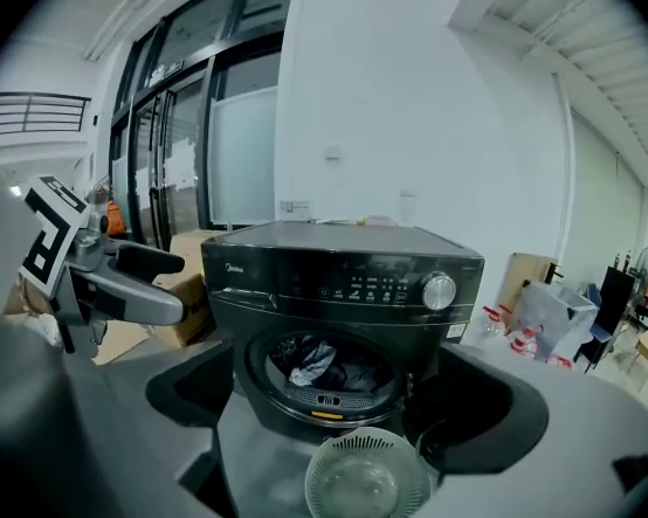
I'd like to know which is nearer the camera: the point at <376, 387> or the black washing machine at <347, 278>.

The black washing machine at <347, 278>.

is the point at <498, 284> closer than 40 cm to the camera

no

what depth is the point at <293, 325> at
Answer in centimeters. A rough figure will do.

Roughly 35 cm from the viewpoint.

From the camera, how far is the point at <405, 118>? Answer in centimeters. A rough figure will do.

Approximately 82 cm.

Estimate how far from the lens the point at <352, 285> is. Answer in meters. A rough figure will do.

It's about 0.30 m away.

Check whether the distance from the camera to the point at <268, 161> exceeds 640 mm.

yes

